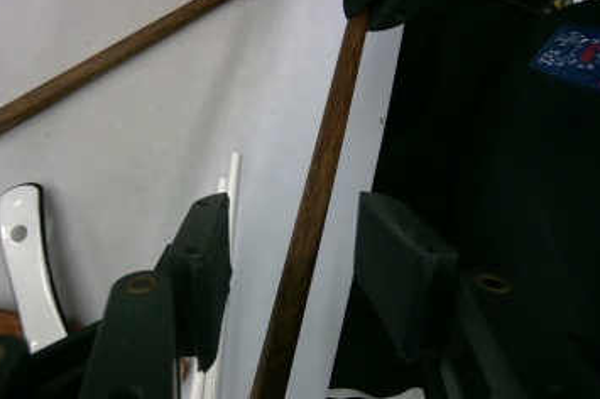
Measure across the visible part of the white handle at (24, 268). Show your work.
Actual span ≈ 1.3 cm
Opposite edges: (8, 272), (46, 265)
Span in pixels = √((46 - 8)² + (272 - 265)²) = 39 px
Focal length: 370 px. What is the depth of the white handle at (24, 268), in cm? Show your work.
Distance = focal length × actual span / span in pixels = 370 × 1.3 / 39 = 12.3 cm
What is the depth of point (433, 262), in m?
0.068
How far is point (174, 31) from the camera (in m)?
0.163
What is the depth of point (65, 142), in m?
0.151
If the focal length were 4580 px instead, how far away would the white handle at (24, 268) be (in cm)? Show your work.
Distance = focal length × actual span / span in pixels = 4580 × 1.3 / 39 = 152.7 cm
